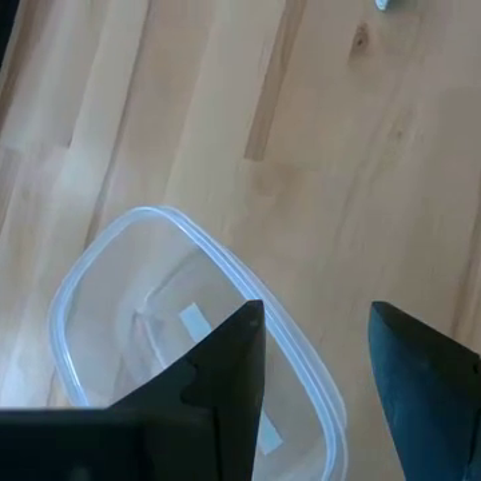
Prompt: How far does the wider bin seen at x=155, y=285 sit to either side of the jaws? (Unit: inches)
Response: left by 3.1

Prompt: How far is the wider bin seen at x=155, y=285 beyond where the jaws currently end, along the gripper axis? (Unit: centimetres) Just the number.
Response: 11.7

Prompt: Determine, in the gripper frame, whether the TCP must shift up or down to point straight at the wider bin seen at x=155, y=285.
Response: down

